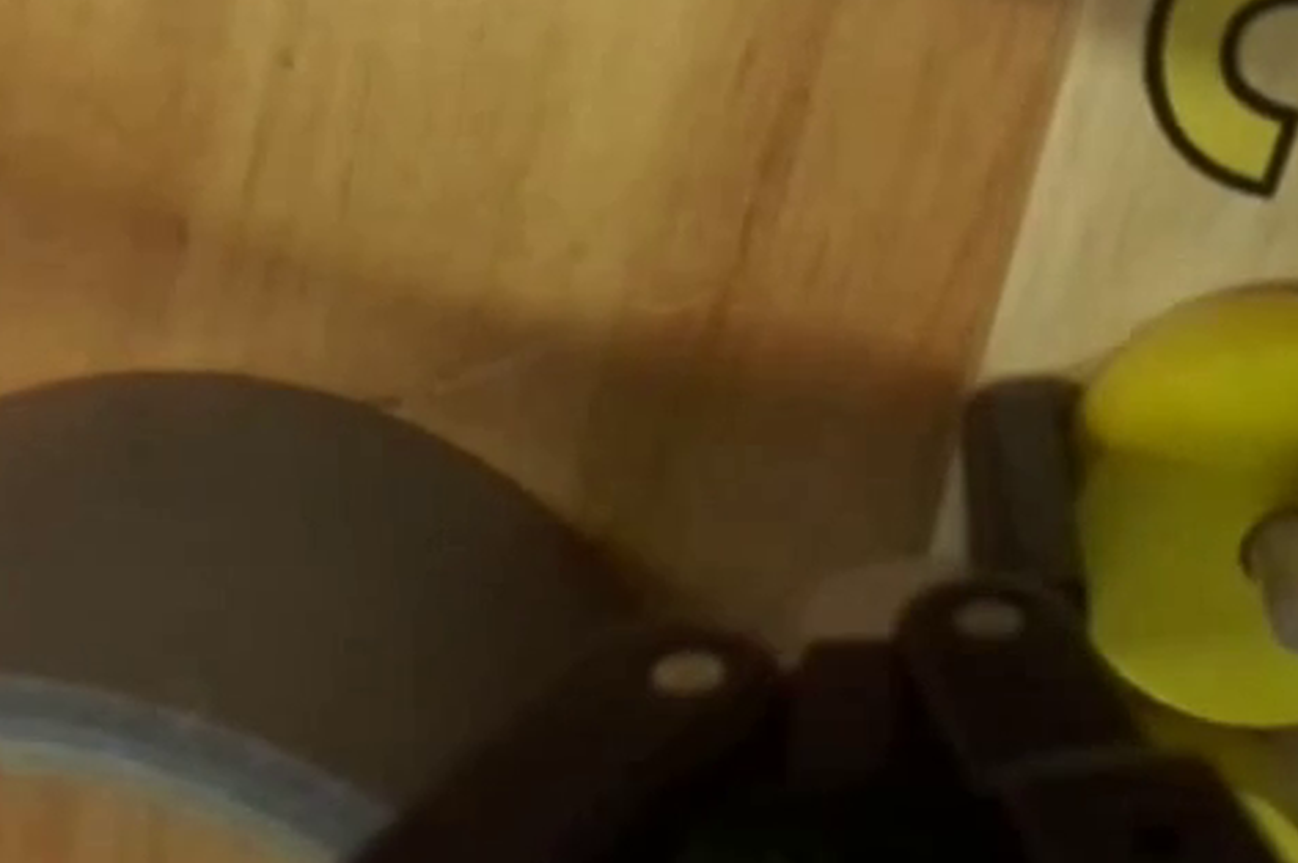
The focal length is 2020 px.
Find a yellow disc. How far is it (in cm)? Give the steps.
Position in the image: (1282, 410)
Edges: (1291, 289), (1291, 724)
Size in the image = 724 - 289 = 435 px
True size ≈ 3.8 cm
Distance = focal length * true size / size in the image = 2020 * 3.8 / 435 = 17.6 cm
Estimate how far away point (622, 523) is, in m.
0.186
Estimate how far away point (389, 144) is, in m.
0.172
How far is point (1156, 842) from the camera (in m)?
0.096
